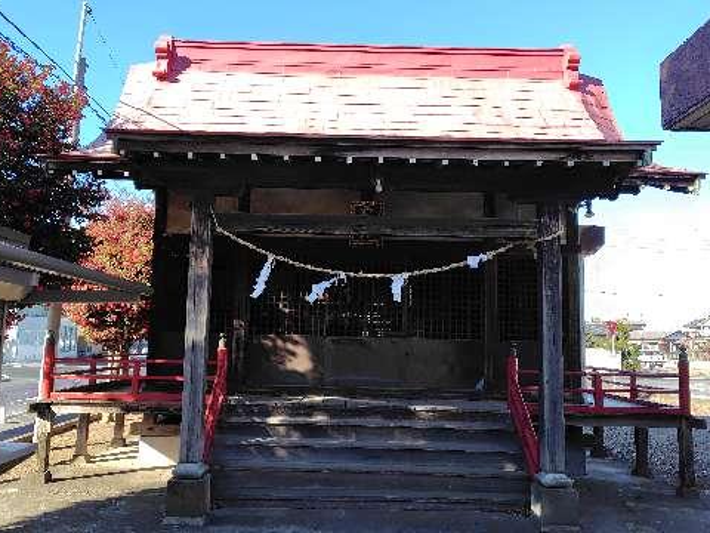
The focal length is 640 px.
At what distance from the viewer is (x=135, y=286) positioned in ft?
27.7

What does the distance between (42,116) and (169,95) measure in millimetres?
2300

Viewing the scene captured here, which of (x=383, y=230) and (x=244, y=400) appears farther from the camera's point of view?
(x=244, y=400)

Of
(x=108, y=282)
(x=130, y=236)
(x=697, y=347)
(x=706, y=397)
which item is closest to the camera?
(x=108, y=282)

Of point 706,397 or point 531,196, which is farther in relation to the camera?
point 706,397

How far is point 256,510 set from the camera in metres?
8.72

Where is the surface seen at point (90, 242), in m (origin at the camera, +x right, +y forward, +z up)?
(-4.99, 12.07, 0.46)

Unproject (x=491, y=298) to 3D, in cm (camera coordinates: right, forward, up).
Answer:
(252, 1174, -58)

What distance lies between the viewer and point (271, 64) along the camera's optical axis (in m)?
12.0

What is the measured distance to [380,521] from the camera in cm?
834

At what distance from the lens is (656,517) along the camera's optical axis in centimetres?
924

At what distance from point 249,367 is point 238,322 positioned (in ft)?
2.87

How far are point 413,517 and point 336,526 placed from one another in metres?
1.09

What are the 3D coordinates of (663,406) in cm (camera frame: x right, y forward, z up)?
(528, 1090, -239)

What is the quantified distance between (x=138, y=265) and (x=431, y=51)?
9559 millimetres

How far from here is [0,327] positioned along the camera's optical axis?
7502mm

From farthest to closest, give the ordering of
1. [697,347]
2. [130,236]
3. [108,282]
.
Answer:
[697,347], [130,236], [108,282]

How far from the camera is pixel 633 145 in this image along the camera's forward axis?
7840mm

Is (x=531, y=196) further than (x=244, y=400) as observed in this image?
No

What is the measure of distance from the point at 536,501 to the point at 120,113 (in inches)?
329

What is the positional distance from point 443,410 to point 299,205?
437 cm

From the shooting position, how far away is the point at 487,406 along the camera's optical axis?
10.5m

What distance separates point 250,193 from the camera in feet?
37.8
